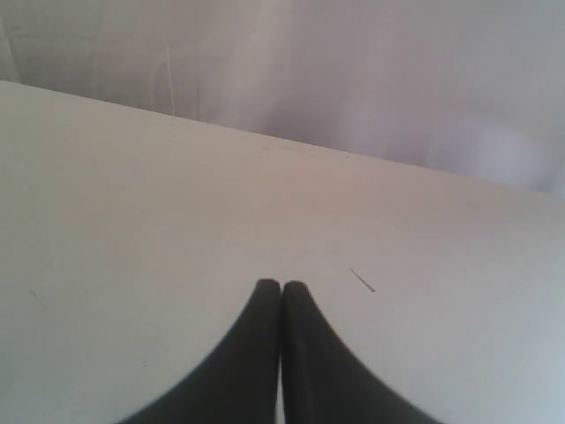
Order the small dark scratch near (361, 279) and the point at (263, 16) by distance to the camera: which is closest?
small dark scratch near (361, 279)
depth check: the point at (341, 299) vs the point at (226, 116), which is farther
point at (226, 116)
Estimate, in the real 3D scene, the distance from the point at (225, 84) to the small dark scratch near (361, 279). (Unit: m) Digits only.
0.387
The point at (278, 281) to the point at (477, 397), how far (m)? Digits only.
0.196
